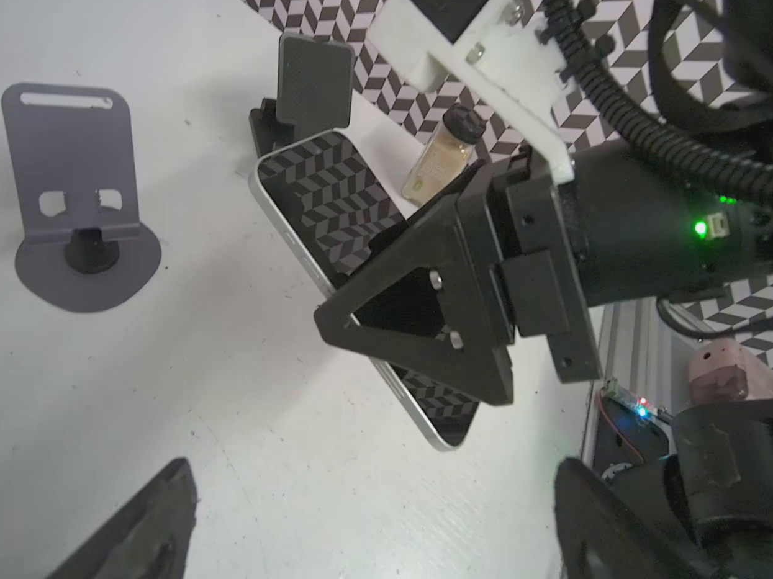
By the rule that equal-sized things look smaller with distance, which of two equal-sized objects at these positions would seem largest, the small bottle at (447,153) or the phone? the phone
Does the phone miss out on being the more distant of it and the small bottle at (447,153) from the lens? yes
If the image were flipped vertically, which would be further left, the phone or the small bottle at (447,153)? the phone
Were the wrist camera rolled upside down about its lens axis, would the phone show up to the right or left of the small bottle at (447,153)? right
